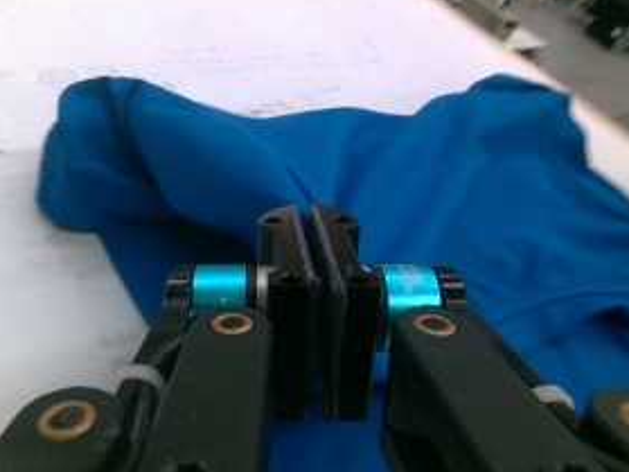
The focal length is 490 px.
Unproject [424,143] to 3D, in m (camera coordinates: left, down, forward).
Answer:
(-0.059, -0.050, 0.276)

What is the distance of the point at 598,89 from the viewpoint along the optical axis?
10.952 feet

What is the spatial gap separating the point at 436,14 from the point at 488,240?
0.361 metres

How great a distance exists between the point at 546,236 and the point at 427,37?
25.8 centimetres

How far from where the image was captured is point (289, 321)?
0.281 feet

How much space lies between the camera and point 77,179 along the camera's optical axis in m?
0.152

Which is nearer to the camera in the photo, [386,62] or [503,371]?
[503,371]

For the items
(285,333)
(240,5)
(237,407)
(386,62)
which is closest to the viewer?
(237,407)

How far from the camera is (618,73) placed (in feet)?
12.740

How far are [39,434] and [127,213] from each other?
4.74 inches

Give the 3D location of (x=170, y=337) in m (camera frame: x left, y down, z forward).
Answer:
(0.024, 0.017, 0.078)

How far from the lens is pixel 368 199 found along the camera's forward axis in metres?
0.227

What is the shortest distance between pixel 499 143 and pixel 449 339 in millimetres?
276

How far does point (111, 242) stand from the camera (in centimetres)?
16.2

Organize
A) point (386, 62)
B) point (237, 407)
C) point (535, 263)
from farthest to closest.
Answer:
point (386, 62) → point (535, 263) → point (237, 407)

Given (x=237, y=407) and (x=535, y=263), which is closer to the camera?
(x=237, y=407)

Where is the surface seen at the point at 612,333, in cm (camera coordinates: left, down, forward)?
(-13.5, 4.5, 23.9)

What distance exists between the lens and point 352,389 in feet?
0.291

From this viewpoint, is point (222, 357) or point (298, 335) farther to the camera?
point (298, 335)

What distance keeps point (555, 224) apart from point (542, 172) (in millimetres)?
50

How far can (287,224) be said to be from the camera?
0.111 metres

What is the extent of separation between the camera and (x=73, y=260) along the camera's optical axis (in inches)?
6.01

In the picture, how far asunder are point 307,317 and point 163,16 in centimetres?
26.8
